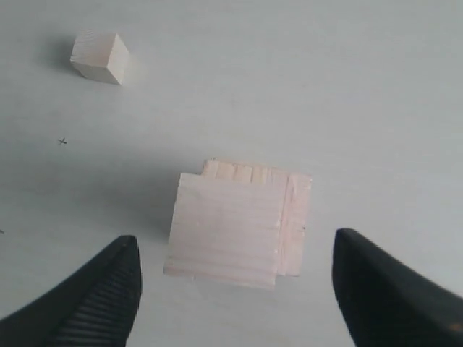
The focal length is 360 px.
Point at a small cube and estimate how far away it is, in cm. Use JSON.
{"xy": [100, 56], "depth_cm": 35.0}
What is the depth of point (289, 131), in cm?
36.9
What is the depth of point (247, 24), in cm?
39.9
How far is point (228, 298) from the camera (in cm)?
33.3
